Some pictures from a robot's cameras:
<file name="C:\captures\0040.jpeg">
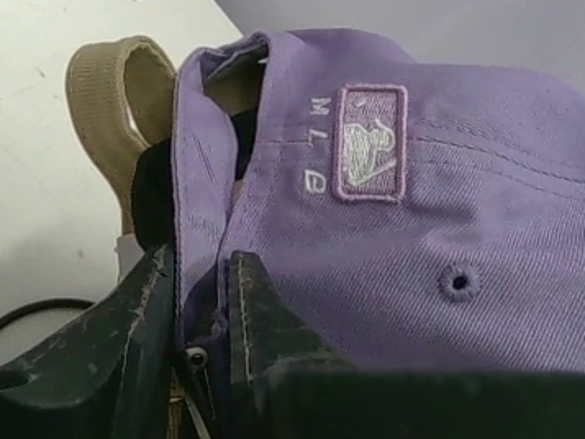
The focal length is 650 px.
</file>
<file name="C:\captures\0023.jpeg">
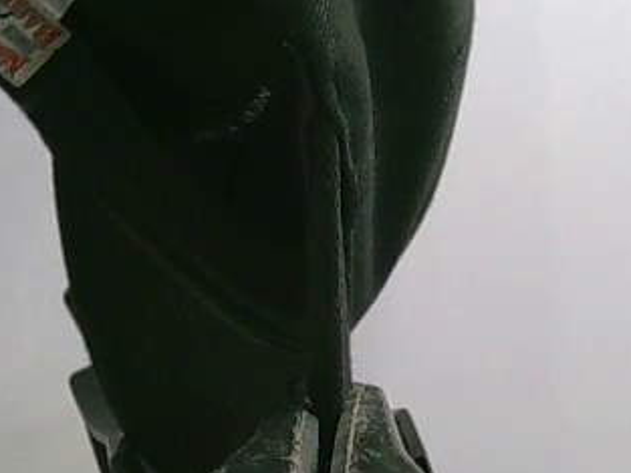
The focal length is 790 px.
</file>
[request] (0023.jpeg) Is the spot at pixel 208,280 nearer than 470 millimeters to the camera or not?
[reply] Yes.
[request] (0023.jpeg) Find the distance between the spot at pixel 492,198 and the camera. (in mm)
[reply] 668 millimeters.
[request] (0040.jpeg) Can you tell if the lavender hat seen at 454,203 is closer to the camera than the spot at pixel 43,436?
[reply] No.
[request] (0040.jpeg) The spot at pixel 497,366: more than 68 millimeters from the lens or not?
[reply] Yes.
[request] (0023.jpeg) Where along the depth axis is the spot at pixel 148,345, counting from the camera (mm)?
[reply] 221 millimeters.
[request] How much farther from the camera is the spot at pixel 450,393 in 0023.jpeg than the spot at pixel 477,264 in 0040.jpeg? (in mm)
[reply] 527 millimeters.
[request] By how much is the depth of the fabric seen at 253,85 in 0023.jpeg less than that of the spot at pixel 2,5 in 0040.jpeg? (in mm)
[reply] 223 millimeters.
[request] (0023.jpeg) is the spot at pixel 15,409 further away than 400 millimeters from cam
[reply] Yes.
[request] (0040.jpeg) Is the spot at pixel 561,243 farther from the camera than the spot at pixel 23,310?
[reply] No.
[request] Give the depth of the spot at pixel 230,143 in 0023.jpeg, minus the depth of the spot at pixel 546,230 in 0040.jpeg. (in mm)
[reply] 46 millimeters.
